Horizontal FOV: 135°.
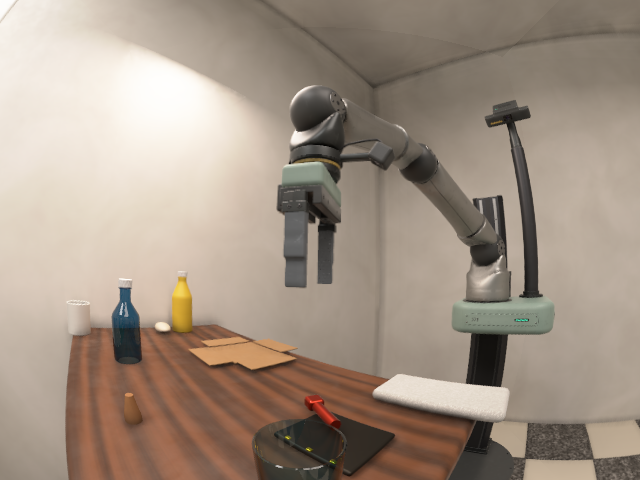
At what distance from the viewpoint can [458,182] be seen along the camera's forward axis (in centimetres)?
159.1

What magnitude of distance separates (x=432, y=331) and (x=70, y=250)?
1907 millimetres

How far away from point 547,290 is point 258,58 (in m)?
2.05

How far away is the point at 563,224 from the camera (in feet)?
3.64

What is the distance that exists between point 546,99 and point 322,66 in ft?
5.08

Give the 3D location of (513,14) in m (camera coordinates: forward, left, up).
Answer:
(0.996, -1.266, 1.475)

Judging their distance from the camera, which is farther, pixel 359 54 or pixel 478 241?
pixel 359 54

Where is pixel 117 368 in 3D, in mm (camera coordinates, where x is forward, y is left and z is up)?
(390, 403, -256)

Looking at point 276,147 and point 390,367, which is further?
point 390,367

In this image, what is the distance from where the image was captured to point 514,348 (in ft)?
4.02

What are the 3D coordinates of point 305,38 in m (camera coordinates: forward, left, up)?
(1.483, 0.098, 1.367)

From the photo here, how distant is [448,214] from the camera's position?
0.66m

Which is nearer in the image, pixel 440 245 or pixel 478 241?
pixel 478 241

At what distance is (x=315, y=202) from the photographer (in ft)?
0.90

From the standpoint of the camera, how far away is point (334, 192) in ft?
1.09

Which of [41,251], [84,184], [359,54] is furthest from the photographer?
[359,54]

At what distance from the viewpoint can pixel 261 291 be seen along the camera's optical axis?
114.7cm

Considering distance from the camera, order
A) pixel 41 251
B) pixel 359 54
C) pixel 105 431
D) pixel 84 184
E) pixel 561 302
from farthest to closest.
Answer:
pixel 359 54, pixel 561 302, pixel 84 184, pixel 41 251, pixel 105 431

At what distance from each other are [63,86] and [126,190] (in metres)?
0.48

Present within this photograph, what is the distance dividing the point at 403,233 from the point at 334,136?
1.62 m

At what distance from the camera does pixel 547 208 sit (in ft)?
3.89

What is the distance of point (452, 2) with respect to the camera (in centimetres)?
107.4

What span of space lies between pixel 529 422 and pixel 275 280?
1770mm
